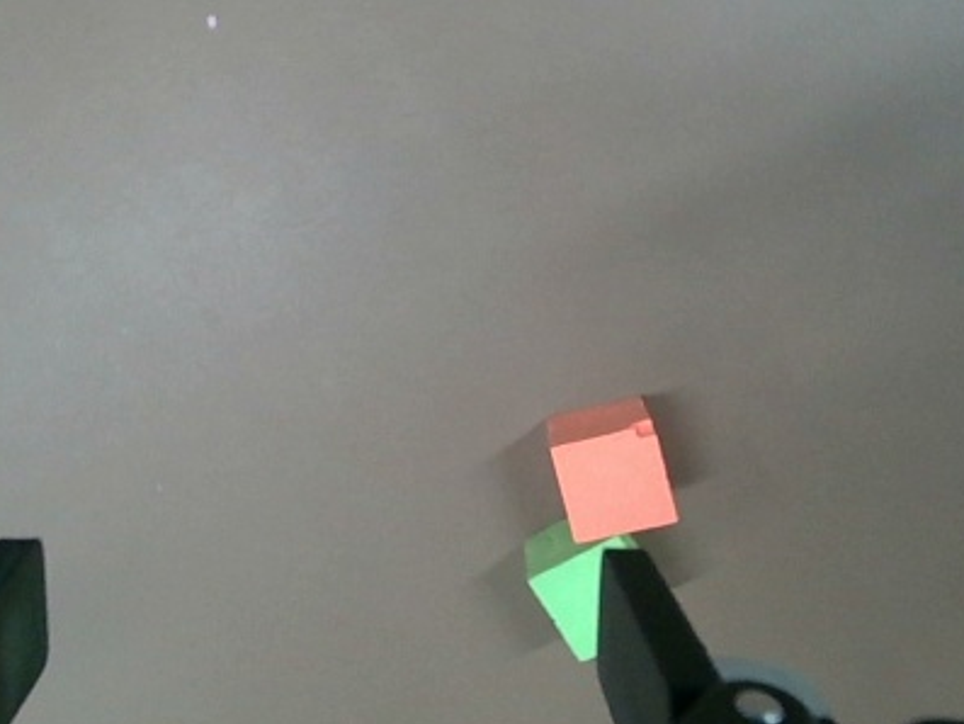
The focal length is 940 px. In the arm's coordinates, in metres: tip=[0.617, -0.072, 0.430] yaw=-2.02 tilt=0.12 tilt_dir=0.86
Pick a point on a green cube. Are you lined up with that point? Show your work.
Green cube: pixel (562, 564)
Going straight down, the gripper lands at: (445, 299)
Offset right in the picture ≈ 0.068 m
Offset up in the picture ≈ -0.150 m
Picture right, in the arm's axes = (cos(yaw), sin(yaw)) = (cos(-2.02), sin(-2.02)) = (-0.434, -0.901)
Picture up, in the arm's axes = (-sin(yaw), cos(yaw)) = (0.901, -0.434)
Move = offset right × picture right + offset up × picture up = 0.068 × (-0.434, -0.901) + (-0.150) × (0.901, -0.434) = (-0.165, 0.004) m
New position = tip + move = (0.617, -0.072) + (-0.165, 0.004) = (0.452, -0.068) m
Length of the move = √((-0.165)² + 0.004²) = 0.165 m
Lined up (within 0.02 m)? 0.165 ≥ 0.02, so no
